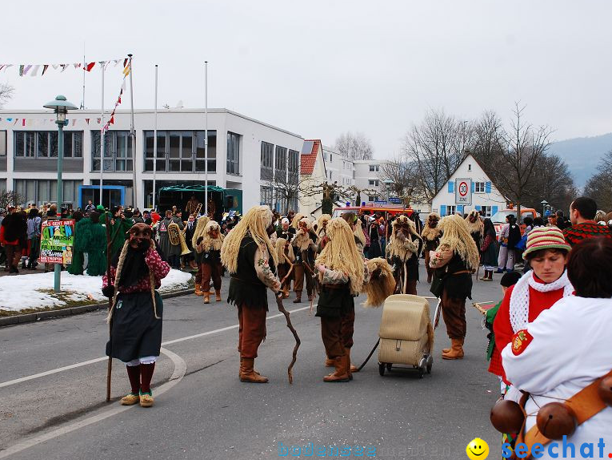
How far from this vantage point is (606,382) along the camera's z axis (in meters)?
2.66

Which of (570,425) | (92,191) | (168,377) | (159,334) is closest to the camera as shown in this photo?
(570,425)

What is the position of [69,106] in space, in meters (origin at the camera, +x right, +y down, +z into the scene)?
(-5.25, -2.72, 14.91)

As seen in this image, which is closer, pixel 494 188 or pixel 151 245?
pixel 151 245

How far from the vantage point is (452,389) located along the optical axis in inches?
297

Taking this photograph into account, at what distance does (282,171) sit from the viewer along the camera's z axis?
54385 millimetres

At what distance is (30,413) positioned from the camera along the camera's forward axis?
6.53 metres

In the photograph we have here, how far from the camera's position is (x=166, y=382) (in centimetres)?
786

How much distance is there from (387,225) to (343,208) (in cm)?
1093

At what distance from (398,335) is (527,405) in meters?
4.91

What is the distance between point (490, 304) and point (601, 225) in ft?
5.40

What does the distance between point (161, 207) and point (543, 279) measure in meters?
35.9

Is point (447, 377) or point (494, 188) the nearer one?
point (447, 377)

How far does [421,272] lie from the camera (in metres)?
24.7

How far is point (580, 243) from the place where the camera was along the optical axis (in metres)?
3.02

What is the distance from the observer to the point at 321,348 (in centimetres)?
1004

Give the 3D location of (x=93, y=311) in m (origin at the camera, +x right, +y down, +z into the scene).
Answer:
(-4.61, 1.76, 14.59)

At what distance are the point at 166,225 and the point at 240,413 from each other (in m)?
17.8

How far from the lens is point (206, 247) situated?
1576cm

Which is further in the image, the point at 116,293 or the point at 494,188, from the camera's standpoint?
the point at 494,188

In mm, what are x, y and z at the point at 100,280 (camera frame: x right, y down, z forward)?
(-5481, 1333, 17951)

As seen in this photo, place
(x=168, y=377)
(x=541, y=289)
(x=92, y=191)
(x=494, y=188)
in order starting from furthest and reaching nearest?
(x=494, y=188)
(x=92, y=191)
(x=168, y=377)
(x=541, y=289)

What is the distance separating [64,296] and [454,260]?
9275mm
